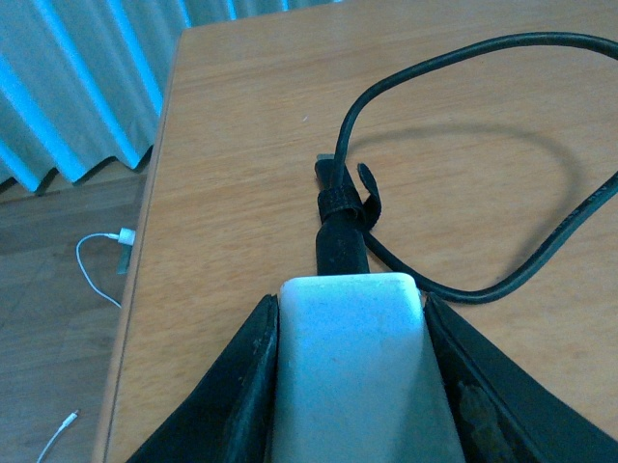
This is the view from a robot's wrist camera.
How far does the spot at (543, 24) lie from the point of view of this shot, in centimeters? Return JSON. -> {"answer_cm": 27.9}
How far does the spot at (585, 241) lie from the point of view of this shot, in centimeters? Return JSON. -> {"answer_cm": 13.7}
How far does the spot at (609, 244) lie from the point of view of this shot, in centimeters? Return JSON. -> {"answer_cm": 13.5}
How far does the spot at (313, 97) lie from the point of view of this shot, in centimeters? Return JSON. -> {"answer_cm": 23.6}
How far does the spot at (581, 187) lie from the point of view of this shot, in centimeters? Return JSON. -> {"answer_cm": 15.6}
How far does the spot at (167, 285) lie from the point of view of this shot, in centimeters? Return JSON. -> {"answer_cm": 14.3}
